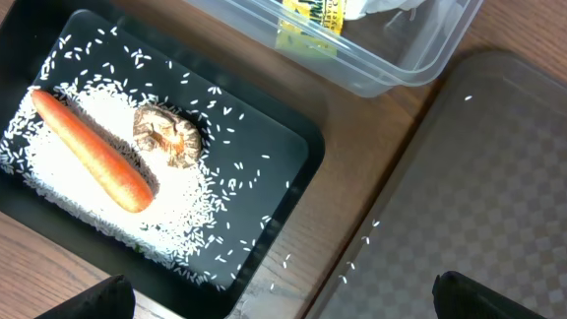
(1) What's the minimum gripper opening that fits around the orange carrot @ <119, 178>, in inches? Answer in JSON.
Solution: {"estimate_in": 1.0}
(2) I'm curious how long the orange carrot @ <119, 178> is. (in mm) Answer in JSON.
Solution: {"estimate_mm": 139}
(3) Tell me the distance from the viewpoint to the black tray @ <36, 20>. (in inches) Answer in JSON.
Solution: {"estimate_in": 10.5}
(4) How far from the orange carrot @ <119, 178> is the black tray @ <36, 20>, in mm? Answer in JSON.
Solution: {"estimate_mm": 154}
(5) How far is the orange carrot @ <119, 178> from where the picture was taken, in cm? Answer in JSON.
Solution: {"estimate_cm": 26.1}
